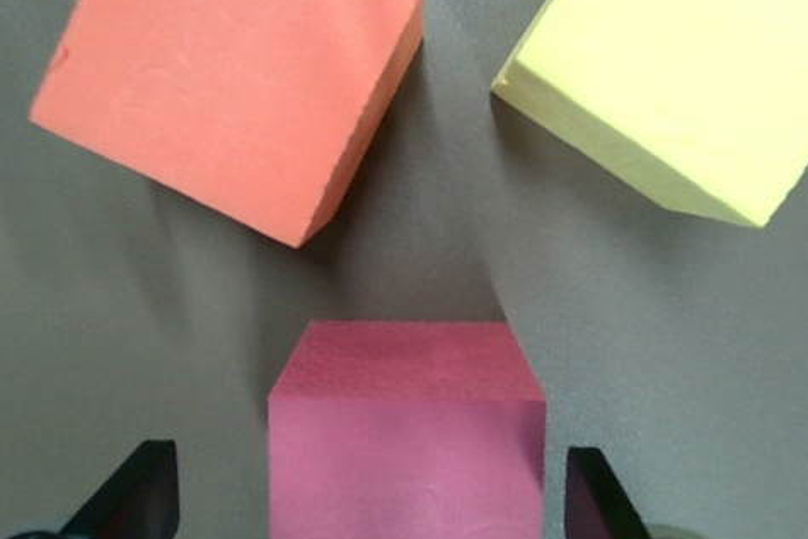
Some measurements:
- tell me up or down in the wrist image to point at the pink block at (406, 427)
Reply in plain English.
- Up.
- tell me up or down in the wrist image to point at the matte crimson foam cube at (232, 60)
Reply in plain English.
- Up.
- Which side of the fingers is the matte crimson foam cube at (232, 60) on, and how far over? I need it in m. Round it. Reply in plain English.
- I'd say 0.03 m left.
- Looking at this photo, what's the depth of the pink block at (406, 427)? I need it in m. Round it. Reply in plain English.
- It's 0.14 m away.
